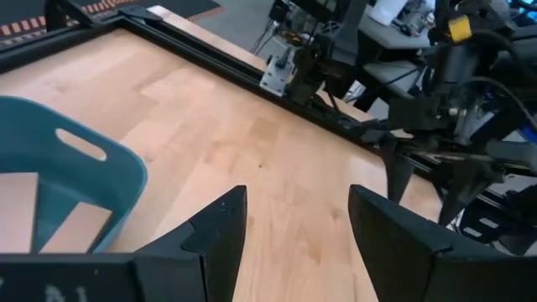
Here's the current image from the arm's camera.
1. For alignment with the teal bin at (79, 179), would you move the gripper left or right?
left
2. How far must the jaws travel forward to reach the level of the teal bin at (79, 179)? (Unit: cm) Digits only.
13.3
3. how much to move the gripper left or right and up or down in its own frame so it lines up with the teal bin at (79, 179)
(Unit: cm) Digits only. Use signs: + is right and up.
-19.1, -5.3
